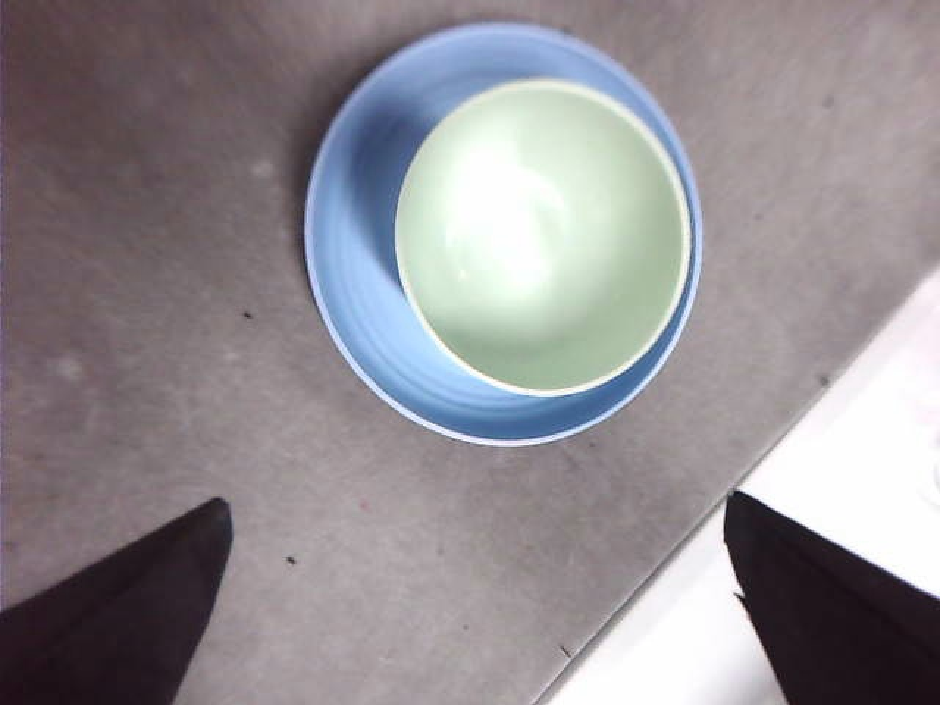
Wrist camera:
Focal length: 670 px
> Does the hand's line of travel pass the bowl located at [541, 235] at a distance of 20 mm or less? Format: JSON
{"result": false}
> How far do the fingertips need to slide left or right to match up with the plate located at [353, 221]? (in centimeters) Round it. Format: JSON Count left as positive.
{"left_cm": 6}
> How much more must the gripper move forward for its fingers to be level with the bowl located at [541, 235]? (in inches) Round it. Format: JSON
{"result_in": 10}
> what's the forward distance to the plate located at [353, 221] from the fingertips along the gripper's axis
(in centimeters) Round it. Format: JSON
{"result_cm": 22}
